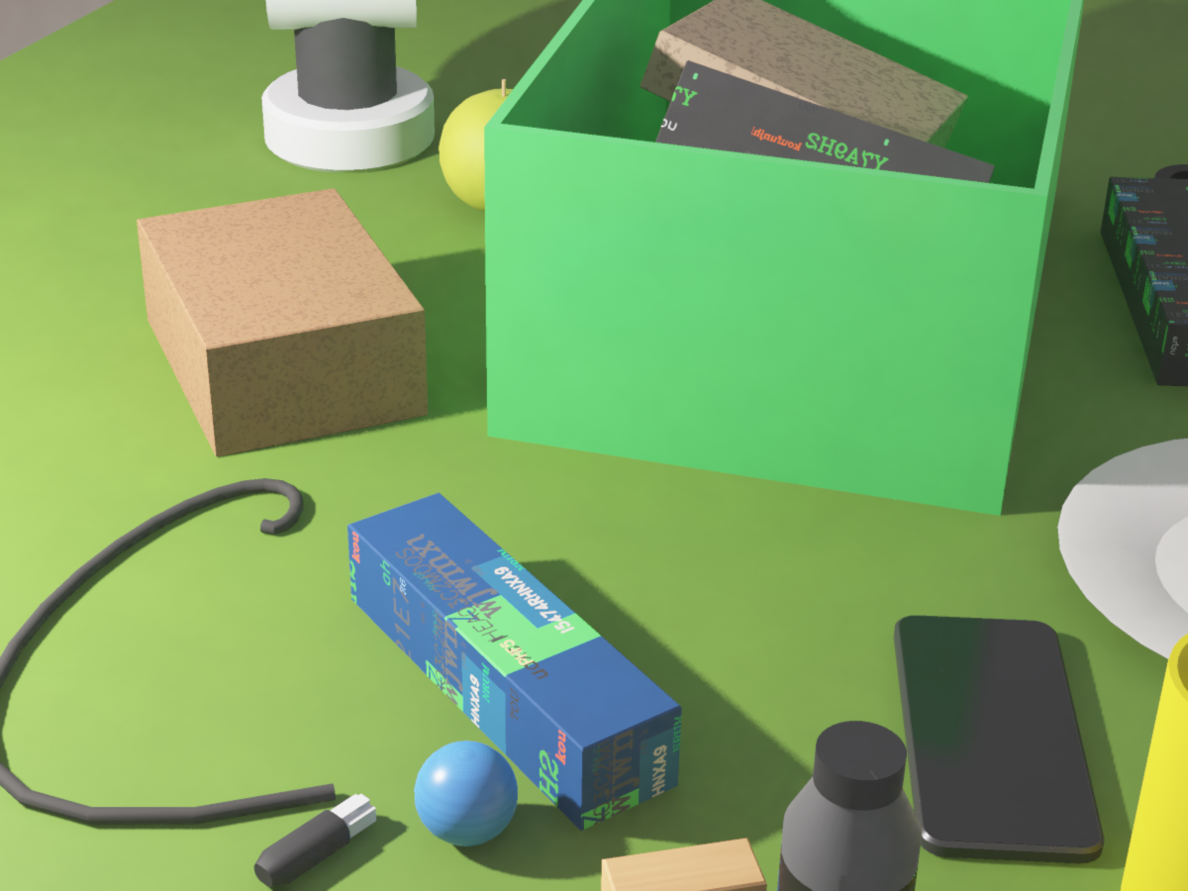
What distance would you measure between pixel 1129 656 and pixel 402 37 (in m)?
0.825

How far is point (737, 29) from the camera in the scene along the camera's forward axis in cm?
115.3

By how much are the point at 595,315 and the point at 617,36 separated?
245 millimetres

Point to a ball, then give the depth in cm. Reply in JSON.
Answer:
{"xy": [466, 793], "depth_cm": 77.4}

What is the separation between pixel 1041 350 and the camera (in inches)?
44.79

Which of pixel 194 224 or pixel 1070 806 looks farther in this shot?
pixel 194 224

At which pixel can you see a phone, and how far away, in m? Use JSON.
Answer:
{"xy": [994, 742], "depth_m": 0.843}

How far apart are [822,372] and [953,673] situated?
6.83 inches

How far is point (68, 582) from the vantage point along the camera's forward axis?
928 mm

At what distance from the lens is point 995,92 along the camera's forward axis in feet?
4.199

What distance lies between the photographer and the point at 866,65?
1.179 m

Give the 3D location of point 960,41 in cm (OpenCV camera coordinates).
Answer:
(22.6, -24.9, 126.9)

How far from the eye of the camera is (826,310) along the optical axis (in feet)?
3.167

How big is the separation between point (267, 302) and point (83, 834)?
328 millimetres

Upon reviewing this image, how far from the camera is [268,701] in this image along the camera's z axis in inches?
34.23

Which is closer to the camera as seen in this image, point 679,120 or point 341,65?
point 679,120

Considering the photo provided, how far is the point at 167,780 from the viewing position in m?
0.826

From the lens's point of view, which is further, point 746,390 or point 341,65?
point 341,65

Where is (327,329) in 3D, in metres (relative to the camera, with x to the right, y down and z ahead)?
(-0.132, -0.058, 1.018)
